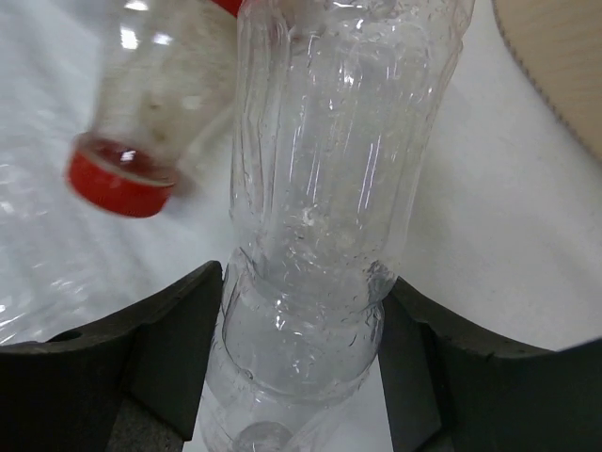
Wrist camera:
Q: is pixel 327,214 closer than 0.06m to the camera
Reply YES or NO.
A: NO
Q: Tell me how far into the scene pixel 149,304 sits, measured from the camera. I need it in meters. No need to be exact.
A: 0.10m
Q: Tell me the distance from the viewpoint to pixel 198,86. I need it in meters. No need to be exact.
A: 0.16m
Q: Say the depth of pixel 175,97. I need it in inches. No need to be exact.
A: 6in
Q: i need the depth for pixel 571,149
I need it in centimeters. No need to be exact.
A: 17cm
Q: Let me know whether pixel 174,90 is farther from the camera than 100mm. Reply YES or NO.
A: YES
